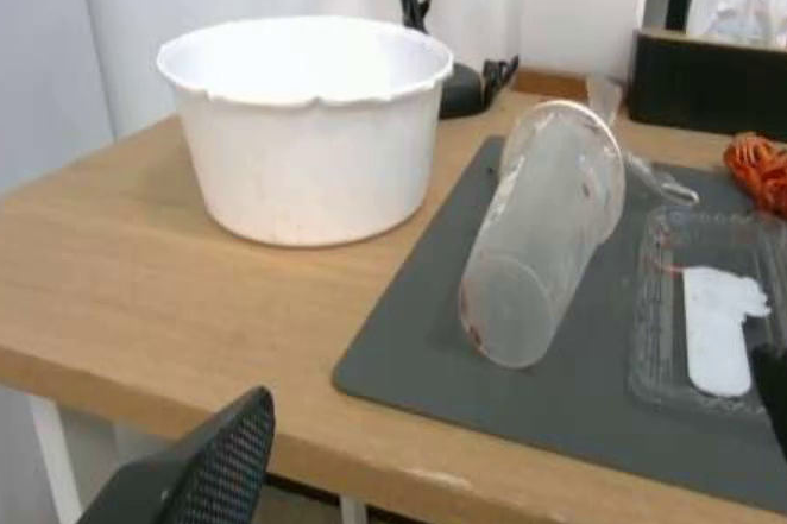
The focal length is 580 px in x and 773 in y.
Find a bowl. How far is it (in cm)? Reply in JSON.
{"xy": [308, 113], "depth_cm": 37.2}
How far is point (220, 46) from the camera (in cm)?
49.7
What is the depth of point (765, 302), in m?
0.385
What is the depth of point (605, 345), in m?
0.356
